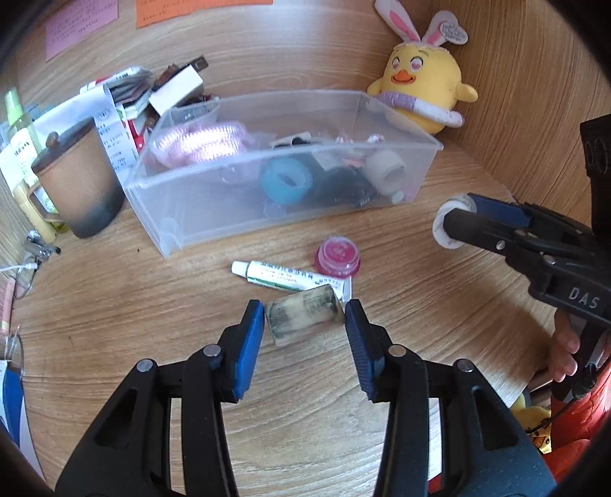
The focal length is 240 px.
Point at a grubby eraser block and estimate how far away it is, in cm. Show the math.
Position in the image: (303, 316)
Endpoints: (269, 326), (340, 301)
Size in the image = sqrt((340 - 269)^2 + (326 - 301)^2) = 75 px
Real size: about 3.9 cm
Distance from the camera = focal length * real size / size in the image = 240 * 3.9 / 75 = 12.5 cm
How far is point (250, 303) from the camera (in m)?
0.112
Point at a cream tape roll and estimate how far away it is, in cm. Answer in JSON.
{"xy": [386, 172], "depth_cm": 18.4}
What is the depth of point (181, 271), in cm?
16.8
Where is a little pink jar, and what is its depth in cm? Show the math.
Position in the image: (337, 255)
Endpoints: (316, 251), (359, 262)
Size in the image = sqrt((359 - 316)^2 + (262 - 251)^2) = 44 px
Real size: about 3.3 cm
Distance from the camera = focal length * real size / size in the image = 240 * 3.3 / 44 = 18.0 cm
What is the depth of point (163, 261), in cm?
17.3
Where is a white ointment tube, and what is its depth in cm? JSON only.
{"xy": [290, 275], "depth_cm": 15.0}
